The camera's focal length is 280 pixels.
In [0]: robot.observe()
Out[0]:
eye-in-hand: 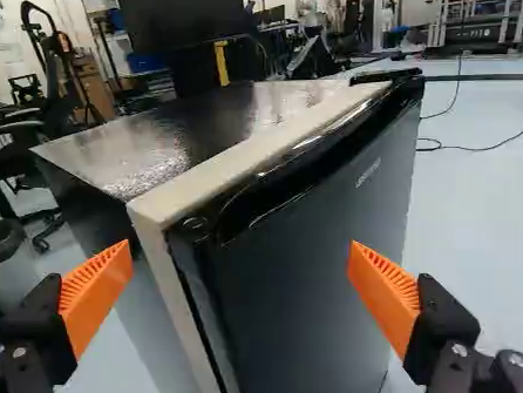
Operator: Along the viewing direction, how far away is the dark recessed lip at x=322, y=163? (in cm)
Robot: 25.3 centimetres
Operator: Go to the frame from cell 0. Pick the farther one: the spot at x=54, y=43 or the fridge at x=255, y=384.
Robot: The spot at x=54, y=43
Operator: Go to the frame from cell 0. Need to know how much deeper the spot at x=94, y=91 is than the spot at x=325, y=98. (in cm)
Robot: 393.1 centimetres
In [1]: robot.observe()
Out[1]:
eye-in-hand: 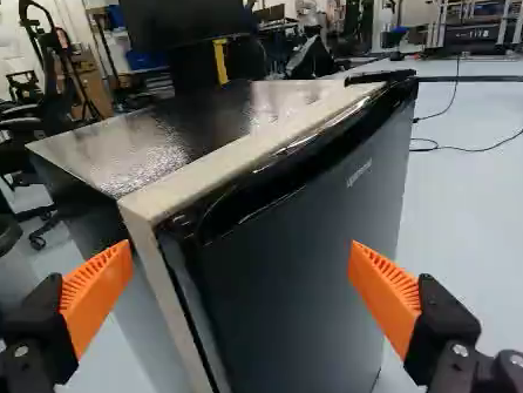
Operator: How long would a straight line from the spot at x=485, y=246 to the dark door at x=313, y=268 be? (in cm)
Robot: 126.9 centimetres
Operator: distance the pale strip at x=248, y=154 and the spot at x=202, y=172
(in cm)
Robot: 4.6 centimetres
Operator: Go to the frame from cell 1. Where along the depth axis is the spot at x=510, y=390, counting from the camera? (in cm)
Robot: 9.9 centimetres
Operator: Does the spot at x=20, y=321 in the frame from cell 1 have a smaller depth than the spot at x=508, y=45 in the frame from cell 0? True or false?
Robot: True
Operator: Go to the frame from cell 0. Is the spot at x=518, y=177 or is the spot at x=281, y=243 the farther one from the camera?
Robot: The spot at x=518, y=177
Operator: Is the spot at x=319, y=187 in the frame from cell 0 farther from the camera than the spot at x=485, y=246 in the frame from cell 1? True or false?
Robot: False
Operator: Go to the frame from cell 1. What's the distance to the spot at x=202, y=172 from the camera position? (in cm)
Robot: 21.7 centimetres
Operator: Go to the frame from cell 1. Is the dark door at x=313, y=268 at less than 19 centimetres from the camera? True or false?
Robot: False
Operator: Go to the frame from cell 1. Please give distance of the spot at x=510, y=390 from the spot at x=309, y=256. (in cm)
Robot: 18.0 centimetres
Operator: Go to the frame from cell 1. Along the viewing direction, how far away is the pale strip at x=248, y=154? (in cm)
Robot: 24.0 centimetres
